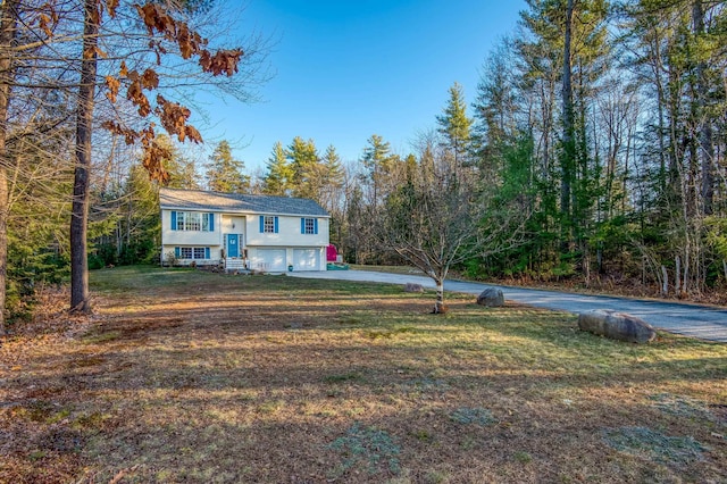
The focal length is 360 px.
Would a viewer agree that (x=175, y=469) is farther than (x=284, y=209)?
No

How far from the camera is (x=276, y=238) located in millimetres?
23359

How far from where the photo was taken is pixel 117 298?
405 inches

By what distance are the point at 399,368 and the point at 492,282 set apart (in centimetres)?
1194

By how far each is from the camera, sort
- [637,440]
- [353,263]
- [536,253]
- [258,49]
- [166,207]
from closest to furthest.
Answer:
[637,440] → [258,49] → [536,253] → [166,207] → [353,263]

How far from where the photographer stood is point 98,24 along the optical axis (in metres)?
3.02

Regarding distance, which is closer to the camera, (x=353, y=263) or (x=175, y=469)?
(x=175, y=469)

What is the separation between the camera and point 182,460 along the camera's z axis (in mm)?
2420

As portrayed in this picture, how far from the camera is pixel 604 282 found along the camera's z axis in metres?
12.7

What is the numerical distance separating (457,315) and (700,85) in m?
10.7

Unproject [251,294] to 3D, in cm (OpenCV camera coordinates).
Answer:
(-333, 157, 1078)

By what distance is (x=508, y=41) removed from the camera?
18.3 m

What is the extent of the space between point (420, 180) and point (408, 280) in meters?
5.20

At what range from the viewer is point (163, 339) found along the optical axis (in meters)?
5.65

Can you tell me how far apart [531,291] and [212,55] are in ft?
39.5

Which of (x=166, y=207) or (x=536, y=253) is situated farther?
(x=166, y=207)

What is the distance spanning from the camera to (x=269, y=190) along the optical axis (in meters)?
37.6

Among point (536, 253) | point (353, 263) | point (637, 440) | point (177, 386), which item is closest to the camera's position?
point (637, 440)

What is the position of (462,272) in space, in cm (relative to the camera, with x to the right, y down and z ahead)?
(485, 147, 1767)

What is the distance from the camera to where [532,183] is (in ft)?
48.6

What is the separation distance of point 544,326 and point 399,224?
4615mm

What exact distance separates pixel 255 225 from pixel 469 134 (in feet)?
54.6

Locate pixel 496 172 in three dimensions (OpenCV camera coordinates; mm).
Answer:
(5737, -3003, 15562)
